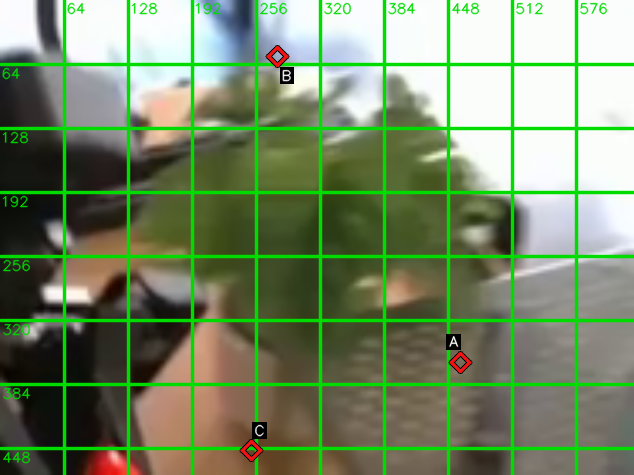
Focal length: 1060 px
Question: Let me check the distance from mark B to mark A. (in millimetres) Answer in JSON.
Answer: {"answer_mm": 2410}

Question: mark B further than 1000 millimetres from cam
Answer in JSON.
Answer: {"answer": true}

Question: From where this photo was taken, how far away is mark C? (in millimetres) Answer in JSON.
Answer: {"answer_mm": 640}

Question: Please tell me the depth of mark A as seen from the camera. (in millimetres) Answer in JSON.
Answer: {"answer_mm": 518}

